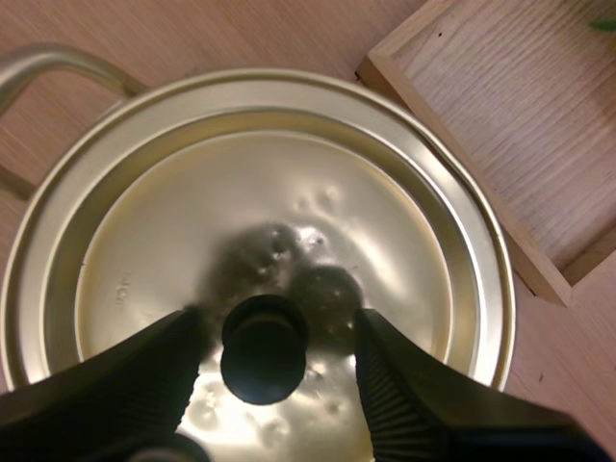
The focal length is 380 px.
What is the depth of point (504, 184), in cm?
19.6
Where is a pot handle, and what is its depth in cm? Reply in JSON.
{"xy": [48, 66], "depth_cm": 10.2}
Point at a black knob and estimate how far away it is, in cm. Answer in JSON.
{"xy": [265, 348], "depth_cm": 10.7}
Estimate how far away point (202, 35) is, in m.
0.186
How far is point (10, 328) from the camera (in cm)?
11.9
